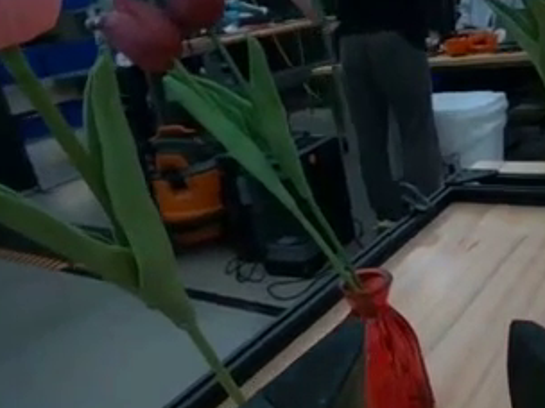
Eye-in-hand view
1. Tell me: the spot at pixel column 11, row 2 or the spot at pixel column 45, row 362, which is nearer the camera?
Should be the spot at pixel column 11, row 2.
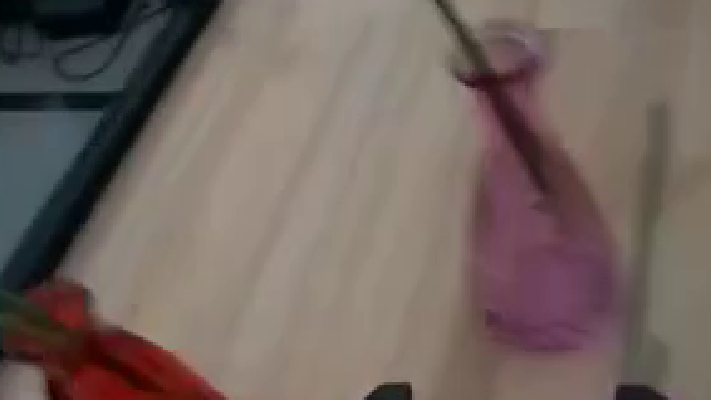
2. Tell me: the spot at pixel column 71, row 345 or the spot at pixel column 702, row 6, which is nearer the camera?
Should be the spot at pixel column 71, row 345.
